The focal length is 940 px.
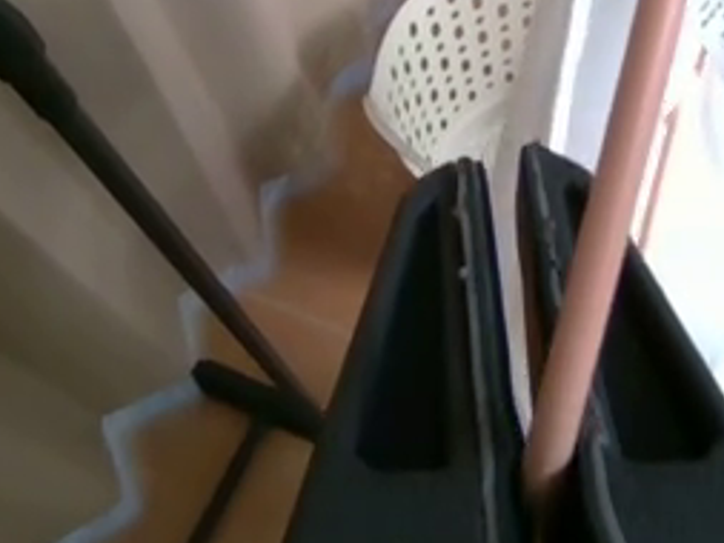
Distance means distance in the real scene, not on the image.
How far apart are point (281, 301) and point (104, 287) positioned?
340mm

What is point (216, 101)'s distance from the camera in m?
1.120

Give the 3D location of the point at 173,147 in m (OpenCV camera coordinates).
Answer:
(-0.215, -0.144, 1.080)

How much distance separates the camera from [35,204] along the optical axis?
2.970 feet

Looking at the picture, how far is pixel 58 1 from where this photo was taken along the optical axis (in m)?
0.824

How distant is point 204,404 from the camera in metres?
1.302

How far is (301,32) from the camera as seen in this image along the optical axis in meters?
1.232

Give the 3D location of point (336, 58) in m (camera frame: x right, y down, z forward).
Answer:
(-0.036, -0.314, 1.359)

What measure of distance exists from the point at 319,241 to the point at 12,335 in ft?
1.649

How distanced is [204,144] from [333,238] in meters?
0.299

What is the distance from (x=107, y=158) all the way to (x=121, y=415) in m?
0.686

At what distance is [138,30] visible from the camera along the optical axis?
0.933 metres

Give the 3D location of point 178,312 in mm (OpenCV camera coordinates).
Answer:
(-232, 52, 1215)

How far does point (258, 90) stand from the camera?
1199mm

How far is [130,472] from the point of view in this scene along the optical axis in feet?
4.164

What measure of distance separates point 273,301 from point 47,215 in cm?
47.4

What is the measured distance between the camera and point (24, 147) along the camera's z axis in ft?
2.824

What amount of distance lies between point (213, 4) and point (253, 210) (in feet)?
1.167
